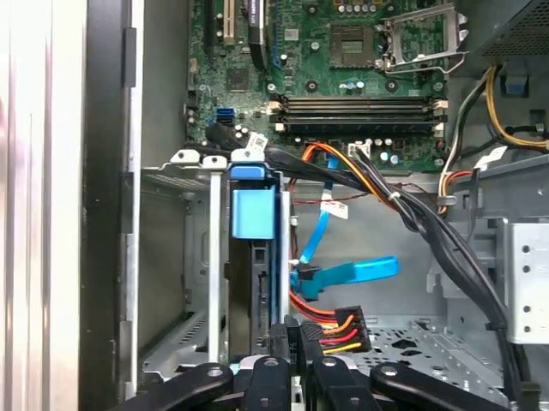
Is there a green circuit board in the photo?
Yes, at the top.

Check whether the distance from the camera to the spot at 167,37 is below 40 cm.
Yes.

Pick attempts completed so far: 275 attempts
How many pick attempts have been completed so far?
275 attempts

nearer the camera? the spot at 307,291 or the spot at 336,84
The spot at 307,291.

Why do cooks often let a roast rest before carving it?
Resting helps the meat keep more of its juices when it is cut.

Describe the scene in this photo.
The camera looks down into an open metal computer case. A green board sits at the top, with bundled cables running down the right and some bright blue parts near the middle. Black gripper parts reach in from the bottom edge.

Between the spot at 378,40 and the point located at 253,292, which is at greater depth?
The spot at 378,40.

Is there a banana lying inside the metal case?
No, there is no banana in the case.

